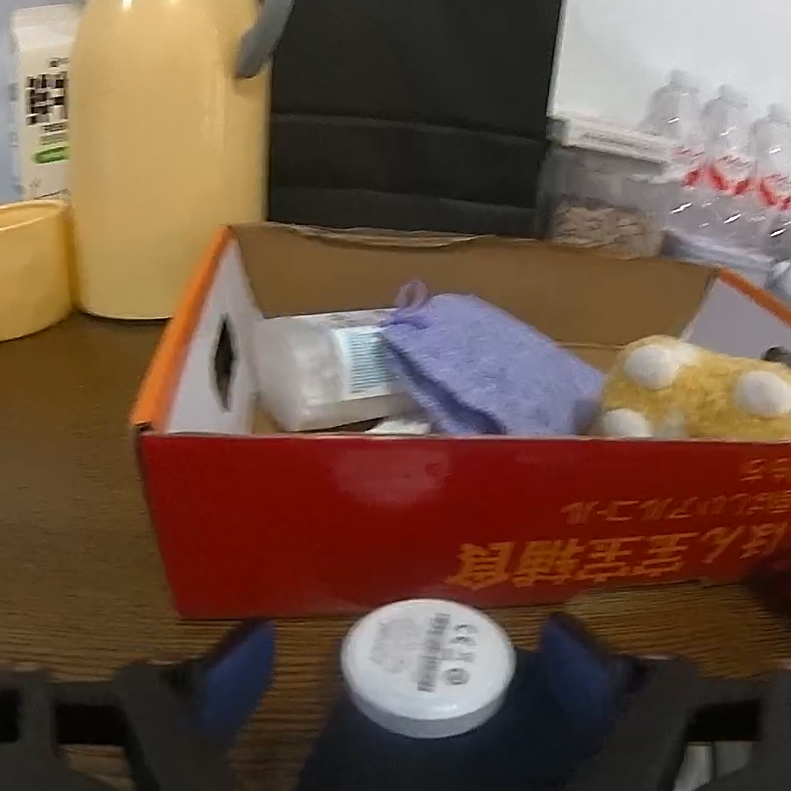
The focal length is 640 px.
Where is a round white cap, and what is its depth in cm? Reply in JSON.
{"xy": [426, 665], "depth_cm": 14.4}
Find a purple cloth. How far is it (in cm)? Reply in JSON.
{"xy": [490, 373], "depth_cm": 27.0}
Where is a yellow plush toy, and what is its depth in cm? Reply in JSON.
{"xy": [710, 398], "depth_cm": 22.6}
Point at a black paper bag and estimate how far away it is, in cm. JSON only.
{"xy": [413, 75], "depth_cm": 43.5}
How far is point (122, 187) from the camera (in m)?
0.330
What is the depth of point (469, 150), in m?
0.468
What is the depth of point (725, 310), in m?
0.378
